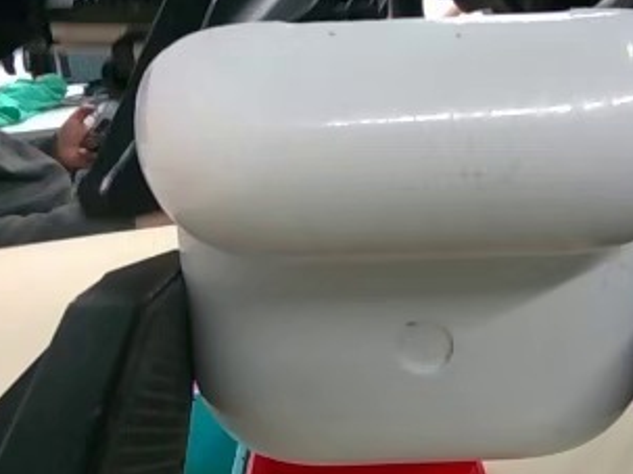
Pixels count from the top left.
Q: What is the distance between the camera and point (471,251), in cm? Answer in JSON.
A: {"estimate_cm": 7.8}
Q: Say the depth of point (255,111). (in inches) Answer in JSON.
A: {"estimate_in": 2.9}
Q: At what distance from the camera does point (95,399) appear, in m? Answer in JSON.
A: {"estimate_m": 0.068}
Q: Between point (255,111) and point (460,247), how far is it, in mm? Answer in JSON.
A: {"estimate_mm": 23}
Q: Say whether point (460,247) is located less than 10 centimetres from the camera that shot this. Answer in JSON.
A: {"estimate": true}
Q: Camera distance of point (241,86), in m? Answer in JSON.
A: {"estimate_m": 0.075}
